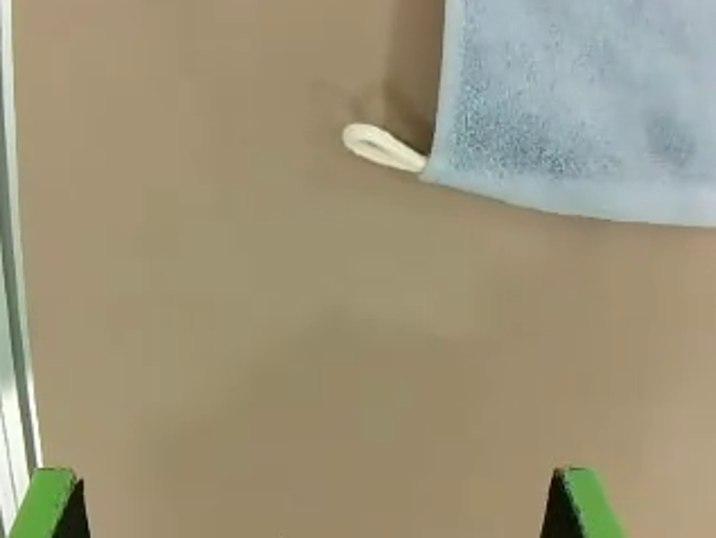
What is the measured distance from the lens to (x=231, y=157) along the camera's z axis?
0.285 metres

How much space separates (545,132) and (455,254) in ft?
0.187

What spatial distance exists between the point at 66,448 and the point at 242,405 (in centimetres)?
7.7

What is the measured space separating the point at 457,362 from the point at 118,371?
0.134m

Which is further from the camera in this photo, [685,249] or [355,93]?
[685,249]

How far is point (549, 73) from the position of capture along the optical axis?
0.287 metres

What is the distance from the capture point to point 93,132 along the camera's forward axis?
10.85 inches

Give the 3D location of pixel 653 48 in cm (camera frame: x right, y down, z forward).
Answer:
(11.2, -8.2, 28.8)

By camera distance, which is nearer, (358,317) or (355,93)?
(355,93)

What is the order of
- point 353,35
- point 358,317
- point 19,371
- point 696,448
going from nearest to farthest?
point 353,35 → point 358,317 → point 696,448 → point 19,371

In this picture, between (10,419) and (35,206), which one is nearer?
(35,206)

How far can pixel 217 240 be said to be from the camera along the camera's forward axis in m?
0.295

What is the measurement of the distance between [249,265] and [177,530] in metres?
0.127

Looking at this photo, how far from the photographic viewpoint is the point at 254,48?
273mm

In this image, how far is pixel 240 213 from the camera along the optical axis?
11.52 inches

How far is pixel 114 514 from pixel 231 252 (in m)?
0.131

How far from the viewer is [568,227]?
0.310 meters

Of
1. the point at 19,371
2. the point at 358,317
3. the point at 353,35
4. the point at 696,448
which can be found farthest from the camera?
the point at 19,371

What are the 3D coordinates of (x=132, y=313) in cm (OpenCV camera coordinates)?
(-8.5, 1.7, 30.1)

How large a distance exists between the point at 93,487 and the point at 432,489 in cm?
14.5

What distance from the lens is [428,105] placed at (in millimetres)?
288

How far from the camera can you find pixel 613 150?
30.0 cm

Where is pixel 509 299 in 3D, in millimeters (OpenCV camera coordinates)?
(59, 12, 318)
